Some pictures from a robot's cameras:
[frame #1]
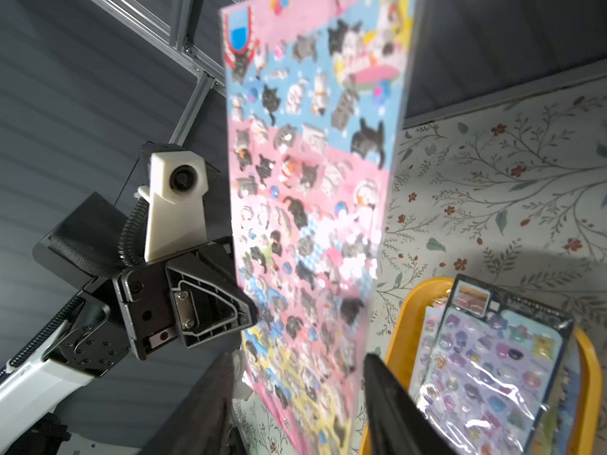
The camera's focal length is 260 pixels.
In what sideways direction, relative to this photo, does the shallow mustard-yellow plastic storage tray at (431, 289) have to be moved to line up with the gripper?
left
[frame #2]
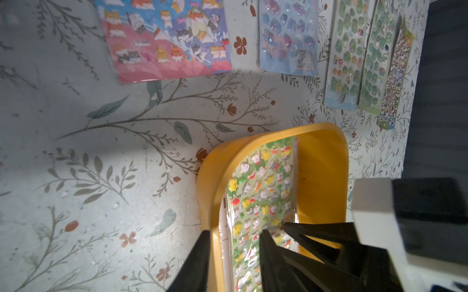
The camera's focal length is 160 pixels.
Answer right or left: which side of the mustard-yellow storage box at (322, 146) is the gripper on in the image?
left
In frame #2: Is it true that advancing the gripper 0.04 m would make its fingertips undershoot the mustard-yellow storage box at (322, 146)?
yep
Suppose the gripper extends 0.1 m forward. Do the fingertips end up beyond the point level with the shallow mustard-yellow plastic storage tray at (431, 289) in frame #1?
nope
